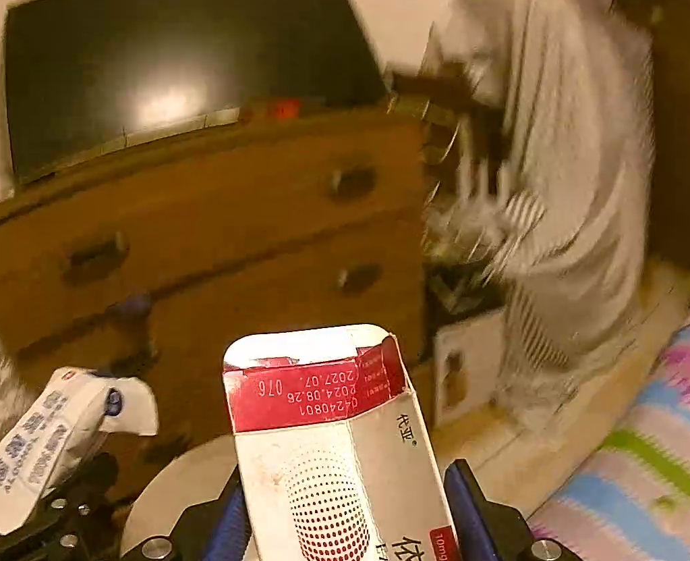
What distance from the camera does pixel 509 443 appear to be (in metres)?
0.960

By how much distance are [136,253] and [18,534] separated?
1.453 ft

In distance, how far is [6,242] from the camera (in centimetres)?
39.6

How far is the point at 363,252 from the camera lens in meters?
0.723

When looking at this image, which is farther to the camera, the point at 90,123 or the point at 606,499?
the point at 90,123

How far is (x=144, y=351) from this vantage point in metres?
0.555

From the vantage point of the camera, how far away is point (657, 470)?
31.0cm

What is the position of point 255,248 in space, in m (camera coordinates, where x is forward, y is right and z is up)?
(0.608, -0.132, 0.051)

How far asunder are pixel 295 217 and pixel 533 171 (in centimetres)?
80.4

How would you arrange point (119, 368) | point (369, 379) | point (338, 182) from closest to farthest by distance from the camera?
1. point (369, 379)
2. point (119, 368)
3. point (338, 182)

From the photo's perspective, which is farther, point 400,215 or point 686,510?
point 400,215

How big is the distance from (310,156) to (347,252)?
179mm

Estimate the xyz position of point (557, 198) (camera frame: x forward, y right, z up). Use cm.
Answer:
(105.6, 59.2, 25.8)

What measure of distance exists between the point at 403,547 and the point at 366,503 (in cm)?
1.7

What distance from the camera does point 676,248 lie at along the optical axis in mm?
1850

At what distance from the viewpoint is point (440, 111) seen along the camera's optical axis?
1146mm

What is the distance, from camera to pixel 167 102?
27.12 inches

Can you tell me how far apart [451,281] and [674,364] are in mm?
521

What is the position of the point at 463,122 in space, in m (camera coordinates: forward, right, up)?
(1.219, 0.366, 0.515)

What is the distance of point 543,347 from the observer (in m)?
1.023

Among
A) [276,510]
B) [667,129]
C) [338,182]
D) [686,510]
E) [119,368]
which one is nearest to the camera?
[276,510]

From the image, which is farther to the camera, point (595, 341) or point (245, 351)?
point (595, 341)

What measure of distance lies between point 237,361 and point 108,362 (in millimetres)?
514
